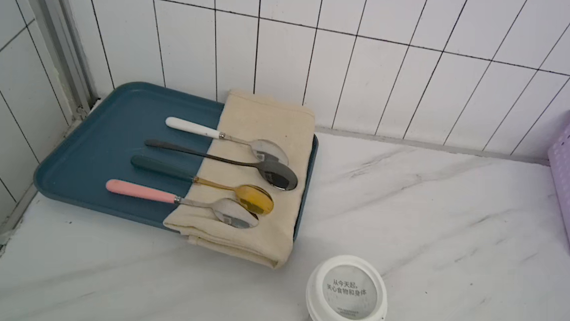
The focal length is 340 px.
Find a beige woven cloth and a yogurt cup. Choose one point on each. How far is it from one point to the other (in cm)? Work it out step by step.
Beige woven cloth: at (255, 117), depth ~ 48.6 cm
Yogurt cup: at (345, 285), depth ~ 29.9 cm
Difference in the image plane ~ 20.6 cm
Depth difference = 48.6 - 29.9 = 18.7 cm
Straight-line distance = sqrt(difference in the image plane**2 + depth difference**2) = sqrt(20.6**2 + 18.7**2) = 27.8 cm
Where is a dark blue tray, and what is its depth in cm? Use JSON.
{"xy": [89, 159], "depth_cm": 41.9}
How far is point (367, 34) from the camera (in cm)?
46.1
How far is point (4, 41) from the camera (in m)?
0.384
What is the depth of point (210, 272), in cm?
35.5
